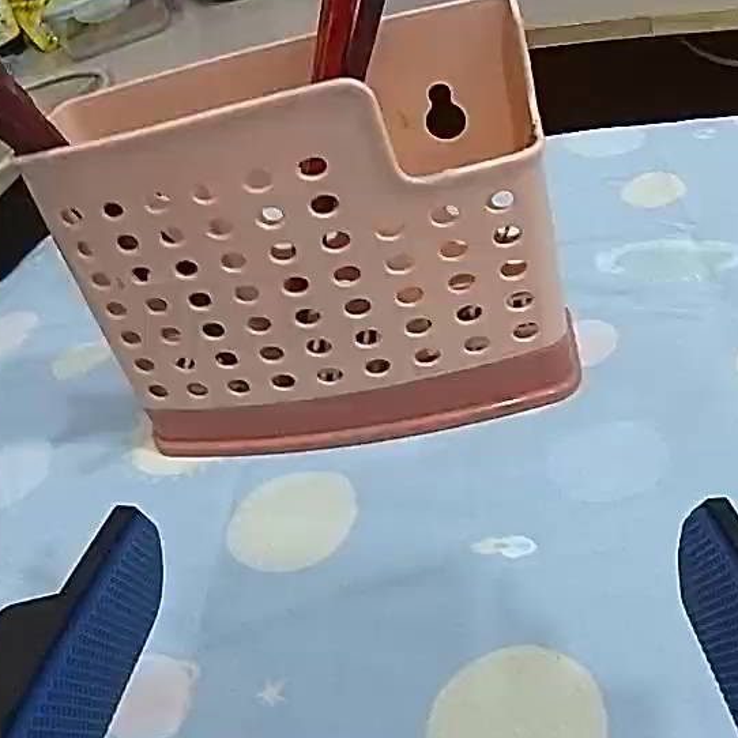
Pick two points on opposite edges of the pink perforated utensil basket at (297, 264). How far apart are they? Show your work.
Physical size ≈ 16.1 cm
Edges: (260, 46), (345, 443)
Apparent size = √((345 − 260)² + (443 − 46)²) = 406 px
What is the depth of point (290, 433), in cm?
34.1
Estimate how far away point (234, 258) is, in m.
0.297
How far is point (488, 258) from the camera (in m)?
0.297
